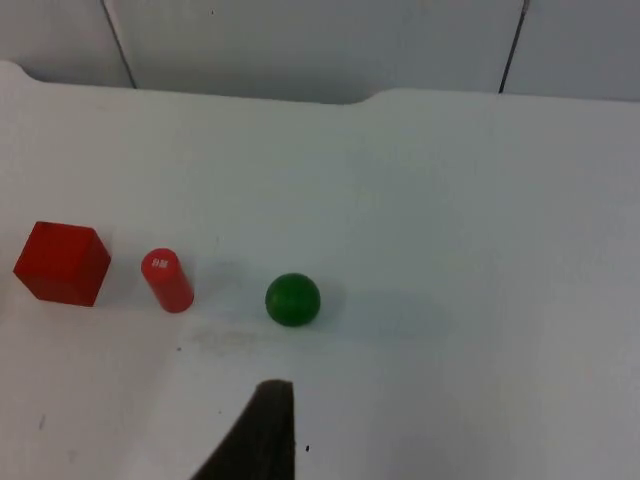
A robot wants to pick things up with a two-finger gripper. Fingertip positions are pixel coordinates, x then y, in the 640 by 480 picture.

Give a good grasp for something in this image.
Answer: [[138, 297], [197, 270]]

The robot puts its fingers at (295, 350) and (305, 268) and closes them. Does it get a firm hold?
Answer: Yes

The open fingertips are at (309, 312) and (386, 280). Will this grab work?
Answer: No

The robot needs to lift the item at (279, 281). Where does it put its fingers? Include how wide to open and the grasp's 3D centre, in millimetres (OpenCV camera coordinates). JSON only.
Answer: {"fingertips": [[254, 313], [333, 302]], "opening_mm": 65, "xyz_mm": [-20, 42, 501]}

